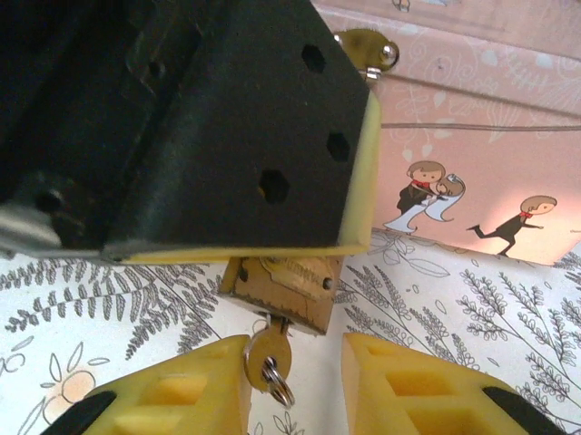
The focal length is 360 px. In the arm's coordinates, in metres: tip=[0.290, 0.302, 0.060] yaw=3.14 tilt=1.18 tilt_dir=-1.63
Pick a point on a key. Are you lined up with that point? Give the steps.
Key: at (267, 352)
Going straight down, the gripper lands at: (297, 352)
Offset right in the image ≈ -0.009 m
Offset up in the image ≈ -0.003 m
Image right, in the arm's axes = (cos(yaw), sin(yaw)) = (cos(3.14), sin(3.14)) = (-1.000, 0.002)
Image up, in the arm's axes = (-sin(yaw), cos(yaw)) = (-0.002, -1.000)
Move = offset right · image right + offset up · image up = -0.009 · (-1.000, 0.002) + (-0.003) · (-0.002, -1.000) = (0.009, 0.003) m
New position = tip + move = (0.290, 0.302) + (0.009, 0.003) = (0.299, 0.305) m
Length of the move = √(0.009² + 0.003²) = 0.009 m
Lined up (within 0.02 m)? 0.009 < 0.02, so yes
